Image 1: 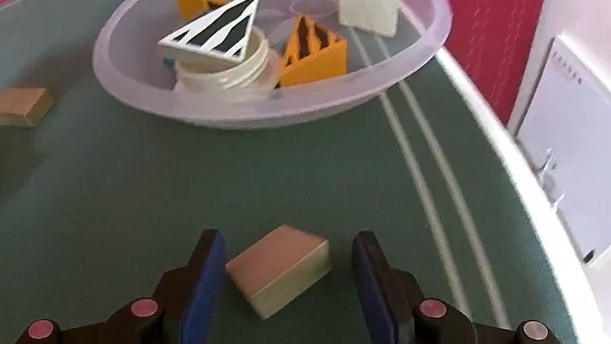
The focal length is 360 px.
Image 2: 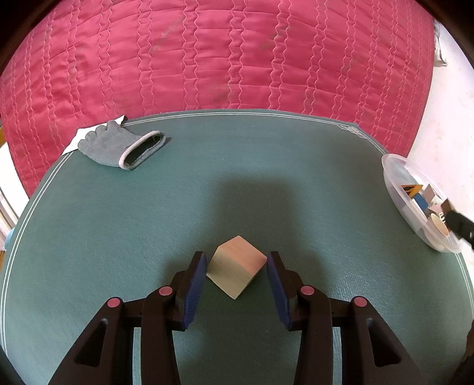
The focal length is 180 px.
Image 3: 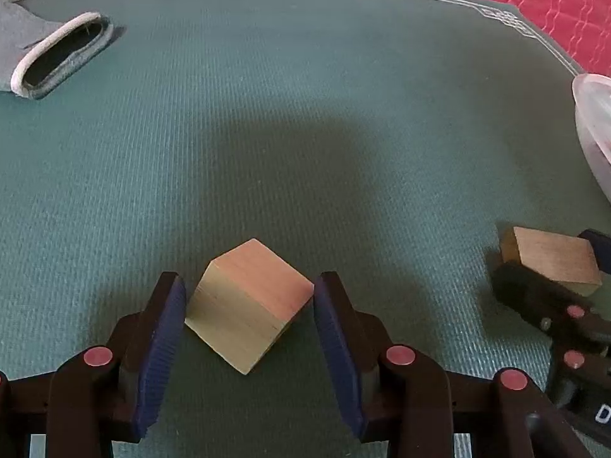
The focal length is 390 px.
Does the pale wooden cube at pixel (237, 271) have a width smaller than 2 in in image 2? yes
